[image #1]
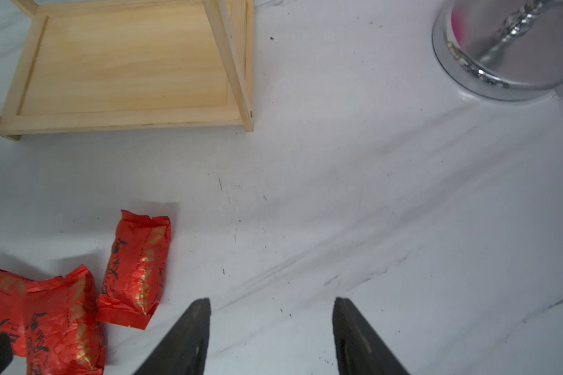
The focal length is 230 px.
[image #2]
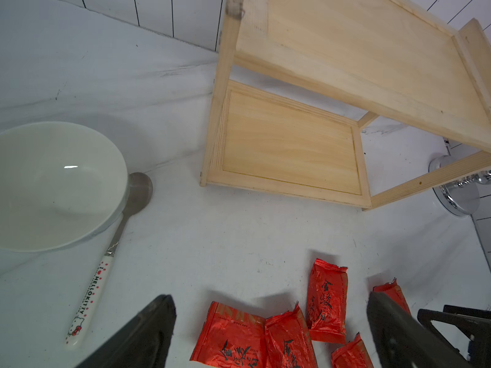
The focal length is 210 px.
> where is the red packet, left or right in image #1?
left
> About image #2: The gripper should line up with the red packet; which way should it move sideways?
right
